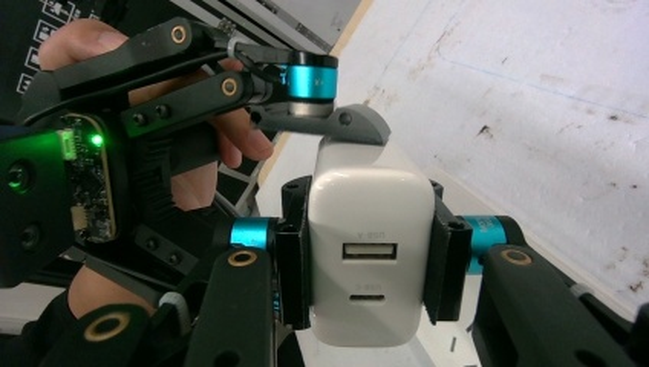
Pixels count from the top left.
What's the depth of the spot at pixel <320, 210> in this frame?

It's roughly 81 millimetres from the lens.

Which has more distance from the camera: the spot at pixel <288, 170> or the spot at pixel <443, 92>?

The spot at pixel <288, 170> is farther.

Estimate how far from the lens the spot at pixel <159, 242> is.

Maybe 128 millimetres.

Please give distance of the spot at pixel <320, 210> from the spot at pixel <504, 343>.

Somewhere around 47 millimetres.

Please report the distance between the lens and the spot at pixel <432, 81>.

About 308 millimetres from the camera.

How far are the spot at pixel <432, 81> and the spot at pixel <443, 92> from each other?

approx 22 millimetres

